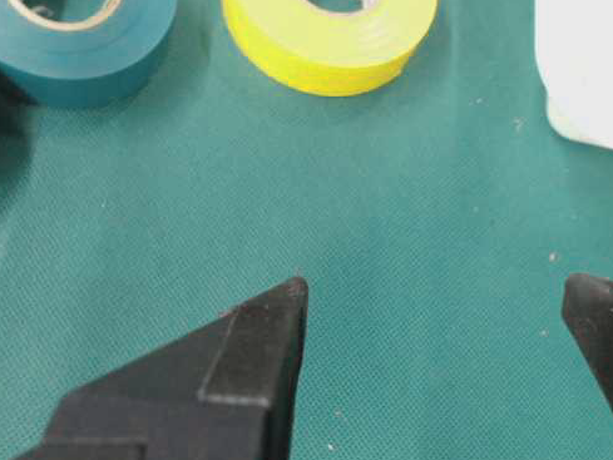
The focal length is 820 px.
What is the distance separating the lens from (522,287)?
280 millimetres

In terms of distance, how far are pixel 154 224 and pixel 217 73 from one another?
0.061 meters

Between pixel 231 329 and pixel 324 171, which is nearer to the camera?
pixel 231 329

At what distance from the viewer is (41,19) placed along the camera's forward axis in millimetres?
254

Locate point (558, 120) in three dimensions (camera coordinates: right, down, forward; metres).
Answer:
(0.091, -0.039, 0.298)

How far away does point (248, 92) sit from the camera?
28.3 centimetres

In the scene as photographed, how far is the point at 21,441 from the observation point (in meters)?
0.224

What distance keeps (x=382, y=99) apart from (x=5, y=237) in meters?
0.138

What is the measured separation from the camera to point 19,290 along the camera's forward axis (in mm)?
239

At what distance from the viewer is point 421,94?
0.984ft

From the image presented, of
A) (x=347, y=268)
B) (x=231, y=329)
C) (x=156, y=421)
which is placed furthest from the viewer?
(x=347, y=268)

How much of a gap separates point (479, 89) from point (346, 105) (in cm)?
5.3

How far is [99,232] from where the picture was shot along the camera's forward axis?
252 mm

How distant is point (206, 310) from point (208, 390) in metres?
0.154

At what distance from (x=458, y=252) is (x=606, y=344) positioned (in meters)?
0.122

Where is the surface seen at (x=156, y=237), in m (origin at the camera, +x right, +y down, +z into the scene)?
(-0.047, 0.002, 0.256)

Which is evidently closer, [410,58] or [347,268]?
[347,268]

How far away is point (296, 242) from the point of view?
266 millimetres

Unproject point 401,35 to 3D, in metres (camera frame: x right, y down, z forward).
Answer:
(0.033, -0.066, 0.283)

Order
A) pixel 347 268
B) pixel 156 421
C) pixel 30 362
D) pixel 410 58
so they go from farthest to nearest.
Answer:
pixel 410 58 > pixel 347 268 > pixel 30 362 > pixel 156 421

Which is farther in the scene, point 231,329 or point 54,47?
point 54,47

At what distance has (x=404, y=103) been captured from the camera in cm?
29.7

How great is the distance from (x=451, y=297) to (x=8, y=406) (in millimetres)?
143
